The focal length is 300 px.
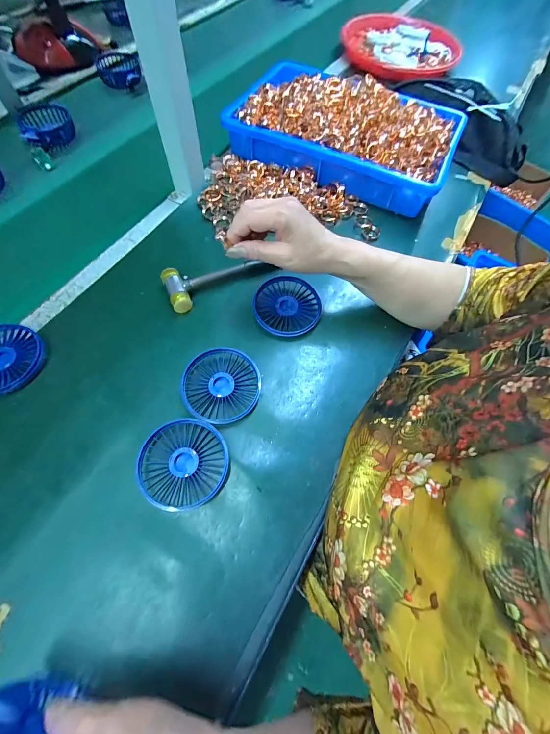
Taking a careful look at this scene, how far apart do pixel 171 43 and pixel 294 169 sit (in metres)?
0.217

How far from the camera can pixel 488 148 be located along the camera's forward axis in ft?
1.784

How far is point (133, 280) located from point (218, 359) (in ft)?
0.575

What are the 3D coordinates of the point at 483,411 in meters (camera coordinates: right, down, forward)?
(0.137, 0.030, 0.198)

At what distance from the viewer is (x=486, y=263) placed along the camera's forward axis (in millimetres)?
941

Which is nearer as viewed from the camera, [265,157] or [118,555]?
[118,555]

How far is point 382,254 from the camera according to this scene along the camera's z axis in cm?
33.9

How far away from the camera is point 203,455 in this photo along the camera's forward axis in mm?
315

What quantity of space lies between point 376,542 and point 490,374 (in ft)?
0.480

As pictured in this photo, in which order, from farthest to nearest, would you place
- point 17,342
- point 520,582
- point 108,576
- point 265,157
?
point 265,157
point 17,342
point 108,576
point 520,582

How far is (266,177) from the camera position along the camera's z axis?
489 millimetres

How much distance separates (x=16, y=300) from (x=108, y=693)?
530mm

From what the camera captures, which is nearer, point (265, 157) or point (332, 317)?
point (332, 317)

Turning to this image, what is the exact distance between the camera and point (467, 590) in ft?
0.522

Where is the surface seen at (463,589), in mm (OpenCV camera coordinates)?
(101, 119, 161)

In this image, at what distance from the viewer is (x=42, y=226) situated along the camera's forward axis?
0.503 metres

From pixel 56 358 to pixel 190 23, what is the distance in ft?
3.041

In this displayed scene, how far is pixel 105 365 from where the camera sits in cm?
35.5

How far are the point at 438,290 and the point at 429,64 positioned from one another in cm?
71.2

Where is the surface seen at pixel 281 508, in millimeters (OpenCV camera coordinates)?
(6, 142, 302)

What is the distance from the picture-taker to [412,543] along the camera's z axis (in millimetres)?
198

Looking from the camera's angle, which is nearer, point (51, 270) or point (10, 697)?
point (10, 697)

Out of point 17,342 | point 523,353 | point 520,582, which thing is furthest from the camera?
point 17,342
